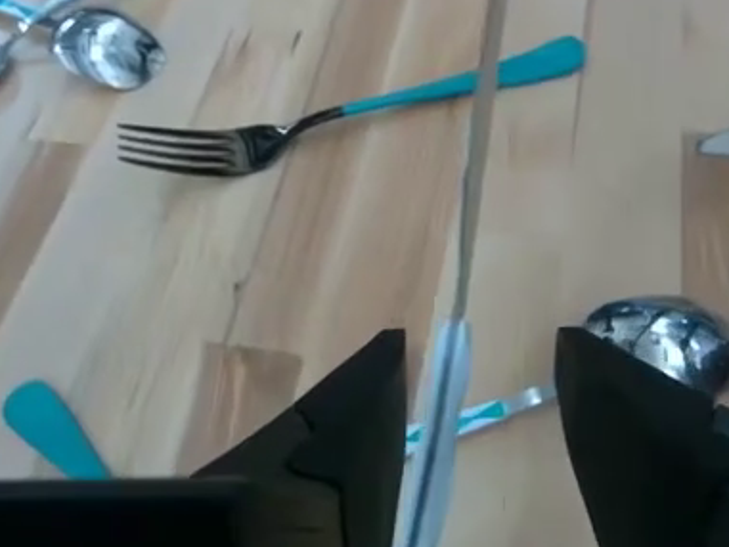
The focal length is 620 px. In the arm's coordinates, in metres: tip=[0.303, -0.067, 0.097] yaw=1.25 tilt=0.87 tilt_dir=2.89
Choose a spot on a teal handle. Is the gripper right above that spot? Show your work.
Teal handle: at (39, 414)
Spot straight below the gripper: (488, 469)
Offset right in the picture ≈ -0.165 m
Offset up in the picture ≈ 0.023 m
Picture right, in the arm's axes = (cos(yaw), sin(yaw)) = (cos(1.25), sin(1.25)) = (0.315, 0.949)
Picture up, in the arm's axes = (-sin(yaw), cos(yaw)) = (-0.949, 0.315)
Move = offset right · picture right + offset up · picture up = -0.165 · (0.315, 0.949) + 0.023 · (-0.949, 0.315) = (-0.074, -0.149) m
Goal = tip + move = (0.303, -0.067) + (-0.074, -0.149) = (0.229, -0.216) m
Distance to move = √((-0.074)² + (-0.149)²) = 0.166 m
Lined up (within 0.02 m)? 0.166 ≥ 0.02, so no
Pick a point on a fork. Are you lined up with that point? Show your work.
Fork: at (238, 150)
Spot straight below the gripper: (488, 469)
Offset right in the picture ≈ -0.102 m
Offset up in the picture ≈ 0.137 m
Picture right, in the arm's axes = (cos(yaw), sin(yaw)) = (cos(1.25), sin(1.25)) = (0.315, 0.949)
Picture up, in the arm's axes = (-sin(yaw), cos(yaw)) = (-0.949, 0.315)
Move = offset right · picture right + offset up · picture up = -0.102 · (0.315, 0.949) + 0.137 · (-0.949, 0.315) = (-0.162, -0.054) m
Goal = tip + move = (0.303, -0.067) + (-0.162, -0.054) = (0.141, -0.121) m
Distance to move = √((-0.162)² + (-0.054)²) = 0.171 m
Lined up (within 0.02 m)? 0.171 ≥ 0.02, so no
